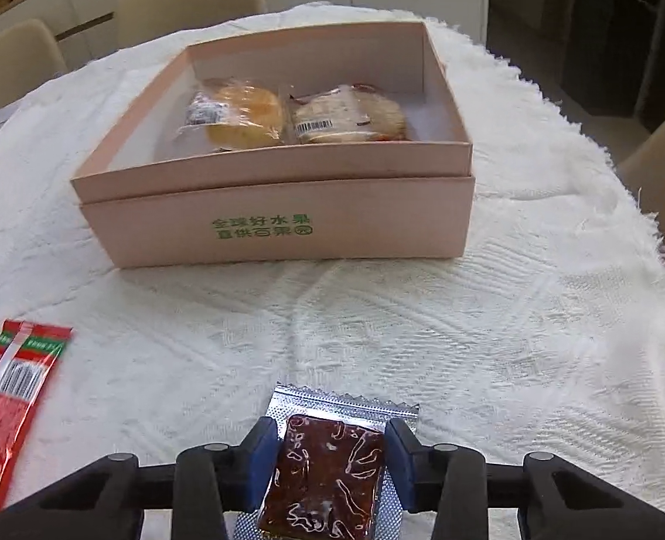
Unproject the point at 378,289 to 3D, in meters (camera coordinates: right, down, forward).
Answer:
(0.023, 0.010, 0.216)

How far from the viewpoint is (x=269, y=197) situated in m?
0.203

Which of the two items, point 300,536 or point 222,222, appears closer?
point 300,536

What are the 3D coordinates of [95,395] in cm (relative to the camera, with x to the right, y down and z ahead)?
(-12.1, 6.1, 19.2)

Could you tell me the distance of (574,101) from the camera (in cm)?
197.4

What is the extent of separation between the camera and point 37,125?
1.488 feet

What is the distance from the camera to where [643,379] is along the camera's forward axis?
16.1 centimetres

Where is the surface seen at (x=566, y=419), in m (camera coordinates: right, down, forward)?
(0.101, 0.061, 0.160)

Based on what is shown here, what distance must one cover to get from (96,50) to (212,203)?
139.2 centimetres

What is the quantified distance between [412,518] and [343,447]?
4.2 cm

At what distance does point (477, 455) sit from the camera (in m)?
0.087

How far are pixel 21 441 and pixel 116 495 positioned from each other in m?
0.172

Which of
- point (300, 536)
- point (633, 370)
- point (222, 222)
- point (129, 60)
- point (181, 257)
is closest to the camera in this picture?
point (300, 536)

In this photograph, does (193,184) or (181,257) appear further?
(181,257)

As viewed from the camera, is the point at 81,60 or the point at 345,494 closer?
the point at 345,494

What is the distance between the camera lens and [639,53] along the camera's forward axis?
1585 mm

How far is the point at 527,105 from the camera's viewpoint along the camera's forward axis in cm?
33.4

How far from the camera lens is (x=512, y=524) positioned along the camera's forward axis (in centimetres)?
13.3

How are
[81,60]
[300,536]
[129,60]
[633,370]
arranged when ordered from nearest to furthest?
[300,536]
[633,370]
[129,60]
[81,60]

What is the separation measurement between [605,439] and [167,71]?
368 millimetres

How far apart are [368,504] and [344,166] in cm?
13.8

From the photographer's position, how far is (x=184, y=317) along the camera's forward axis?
0.218 metres

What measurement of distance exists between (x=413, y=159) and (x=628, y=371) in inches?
5.52
